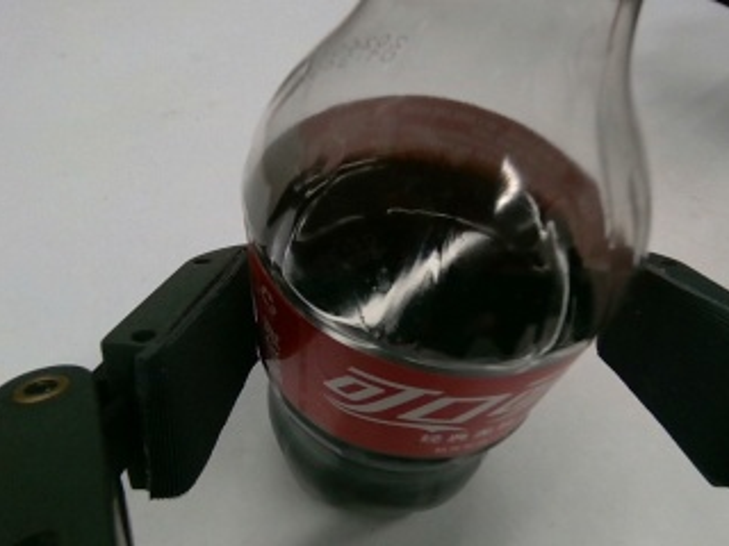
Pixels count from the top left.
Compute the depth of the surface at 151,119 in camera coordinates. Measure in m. 0.235 meters.
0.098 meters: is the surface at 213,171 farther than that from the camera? Yes.
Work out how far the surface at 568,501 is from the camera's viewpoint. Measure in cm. 14.6 centimeters.
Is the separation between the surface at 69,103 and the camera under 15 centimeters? No.
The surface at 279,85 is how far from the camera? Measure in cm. 26.2 centimeters.
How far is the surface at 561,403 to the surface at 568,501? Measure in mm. 32 millimeters.
